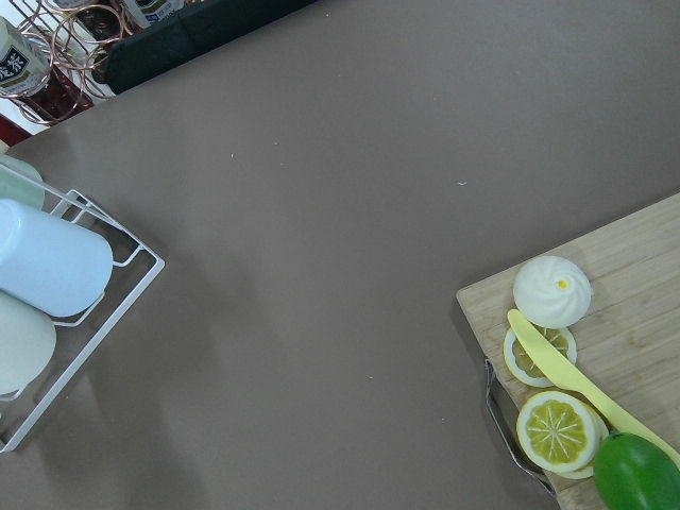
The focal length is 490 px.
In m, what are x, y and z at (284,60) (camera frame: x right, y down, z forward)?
(-0.061, -0.213, 0.532)

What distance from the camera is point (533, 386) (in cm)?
40.0

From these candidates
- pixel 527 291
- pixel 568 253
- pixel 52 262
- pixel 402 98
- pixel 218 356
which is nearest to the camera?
pixel 52 262

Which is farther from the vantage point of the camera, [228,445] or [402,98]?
[402,98]

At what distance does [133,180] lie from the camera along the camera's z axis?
1.699 ft

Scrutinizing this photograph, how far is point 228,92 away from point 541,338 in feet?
1.294

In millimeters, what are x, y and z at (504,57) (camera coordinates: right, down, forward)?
(166, -203, 500)

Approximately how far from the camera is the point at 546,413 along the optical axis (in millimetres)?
381

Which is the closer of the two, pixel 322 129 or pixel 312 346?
pixel 312 346

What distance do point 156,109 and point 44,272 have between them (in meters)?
0.247

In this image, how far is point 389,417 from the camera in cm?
42.6

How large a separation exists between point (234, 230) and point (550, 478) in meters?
0.351

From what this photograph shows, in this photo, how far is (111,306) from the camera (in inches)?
19.10

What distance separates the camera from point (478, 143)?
48.0 centimetres

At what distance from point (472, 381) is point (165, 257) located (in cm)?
31.4

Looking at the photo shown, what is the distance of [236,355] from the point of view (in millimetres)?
457

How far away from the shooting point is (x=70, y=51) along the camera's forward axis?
24.82 inches

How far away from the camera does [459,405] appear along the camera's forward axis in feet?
1.383

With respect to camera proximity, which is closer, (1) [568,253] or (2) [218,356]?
(1) [568,253]

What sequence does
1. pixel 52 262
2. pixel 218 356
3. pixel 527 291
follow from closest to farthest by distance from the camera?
1. pixel 52 262
2. pixel 527 291
3. pixel 218 356

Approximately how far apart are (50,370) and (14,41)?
33.9 cm

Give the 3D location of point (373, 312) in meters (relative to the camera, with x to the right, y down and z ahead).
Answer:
(0.030, 0.050, 0.451)

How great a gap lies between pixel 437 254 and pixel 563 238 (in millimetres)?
114
